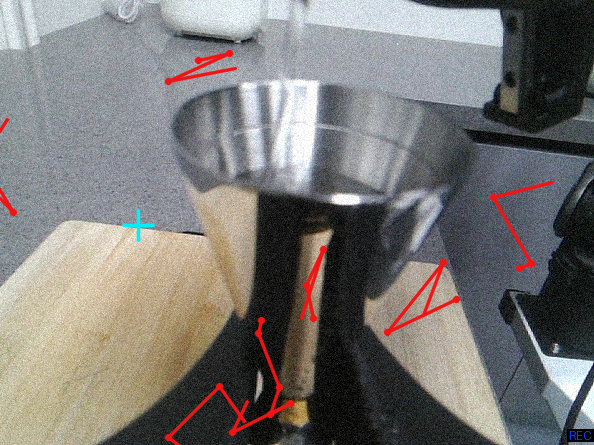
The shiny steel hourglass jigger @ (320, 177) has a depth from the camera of 13.7 centimeters.
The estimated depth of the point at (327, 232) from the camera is 6.3 centimeters.
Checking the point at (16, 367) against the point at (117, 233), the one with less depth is the point at (16, 367).
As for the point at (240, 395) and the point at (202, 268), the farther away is the point at (202, 268).
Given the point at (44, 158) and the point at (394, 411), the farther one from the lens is the point at (44, 158).
